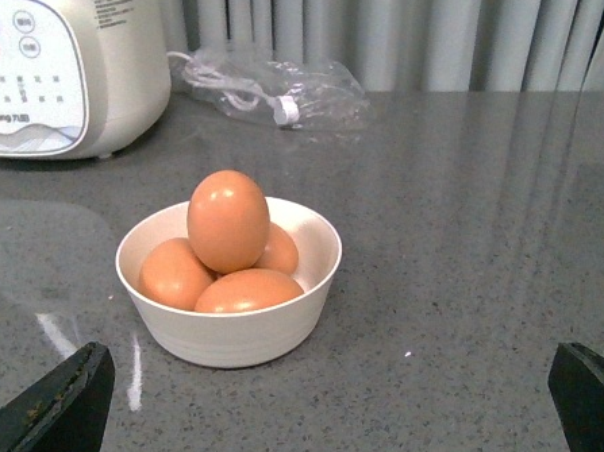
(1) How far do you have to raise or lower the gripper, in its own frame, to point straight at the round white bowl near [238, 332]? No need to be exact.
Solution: Move the gripper 9 centimeters down.
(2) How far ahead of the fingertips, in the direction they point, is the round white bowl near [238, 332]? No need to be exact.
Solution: That'd be 12 centimeters.
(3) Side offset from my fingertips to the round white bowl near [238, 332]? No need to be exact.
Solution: Close to 3 centimeters left.
